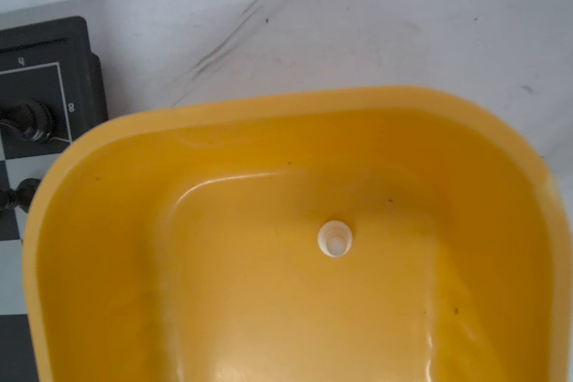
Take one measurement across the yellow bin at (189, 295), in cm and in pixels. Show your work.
Actual span ≈ 16.1 cm
Edge pixels: (29, 312), (570, 312)
Span in the image = 570 - 29 = 541 px
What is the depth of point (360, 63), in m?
0.14
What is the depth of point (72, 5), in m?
0.15
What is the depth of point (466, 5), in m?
0.13
